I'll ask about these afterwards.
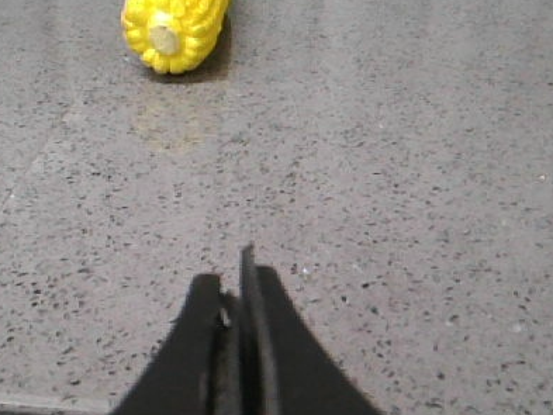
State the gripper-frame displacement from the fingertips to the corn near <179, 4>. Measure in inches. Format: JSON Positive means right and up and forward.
{"right_in": -1.1, "up_in": 0.4, "forward_in": 9.7}
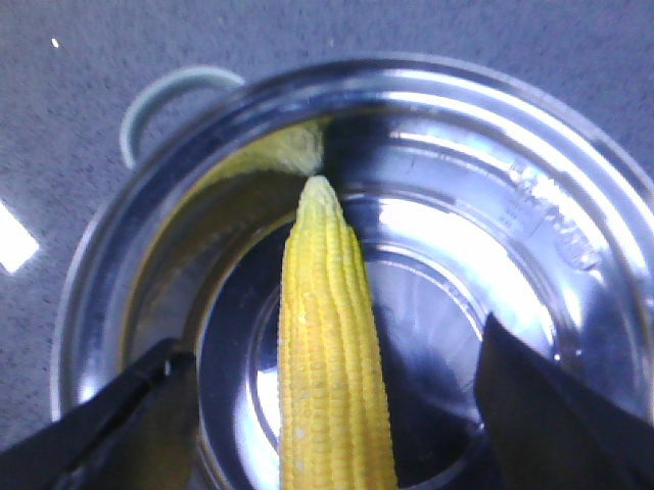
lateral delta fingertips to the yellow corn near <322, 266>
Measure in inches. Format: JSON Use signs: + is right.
{"right_in": -0.2}
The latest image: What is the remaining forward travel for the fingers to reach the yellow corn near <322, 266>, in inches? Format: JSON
{"value_in": 4.5}
